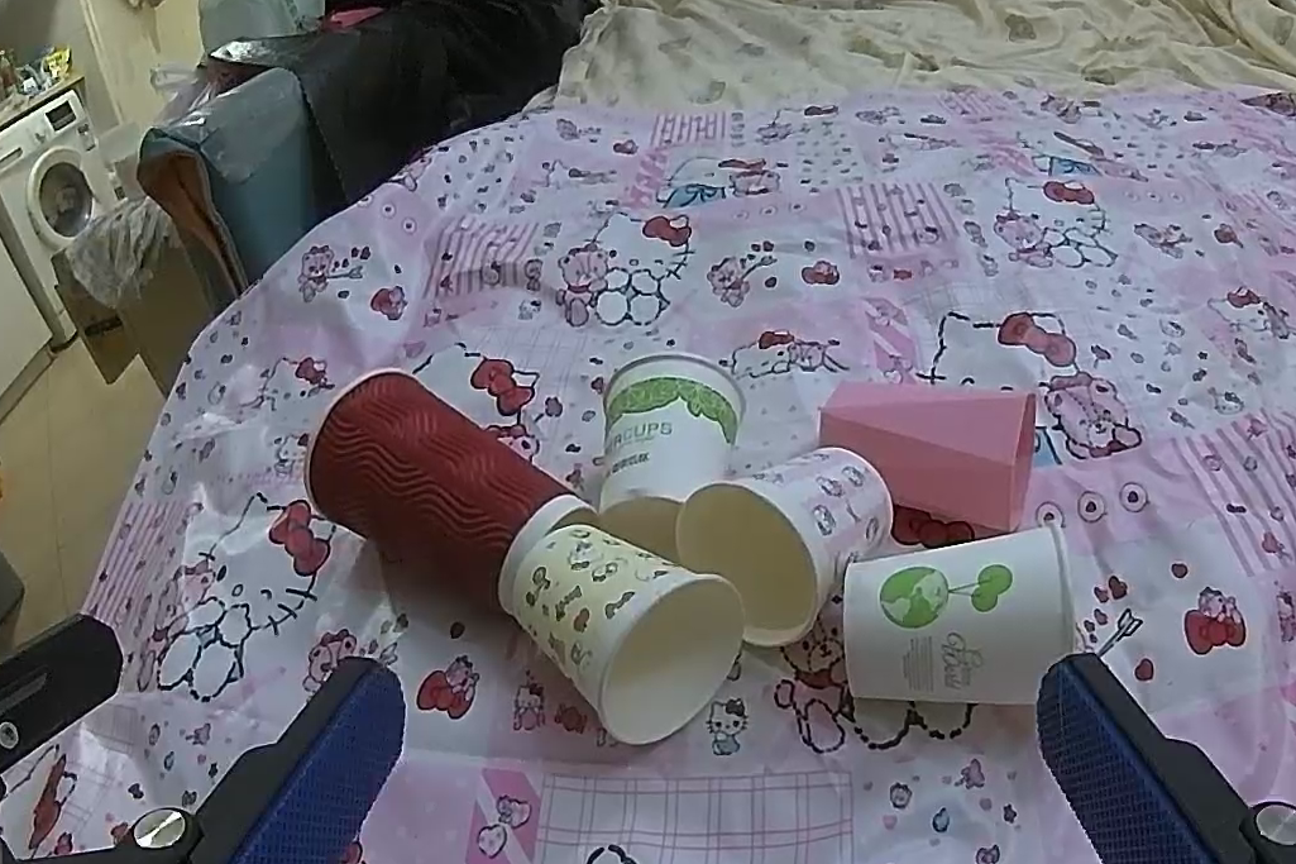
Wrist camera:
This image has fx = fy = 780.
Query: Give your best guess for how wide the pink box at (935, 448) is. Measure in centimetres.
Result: 7.8 centimetres
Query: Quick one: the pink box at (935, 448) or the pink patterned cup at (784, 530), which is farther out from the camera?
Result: The pink box
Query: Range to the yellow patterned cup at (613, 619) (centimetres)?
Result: 25.9 centimetres
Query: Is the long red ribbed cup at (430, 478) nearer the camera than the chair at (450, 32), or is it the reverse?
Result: The long red ribbed cup
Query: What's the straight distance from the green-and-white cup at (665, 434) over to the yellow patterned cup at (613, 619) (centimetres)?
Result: 10.6 centimetres
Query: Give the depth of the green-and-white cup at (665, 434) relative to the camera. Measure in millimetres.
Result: 343 millimetres
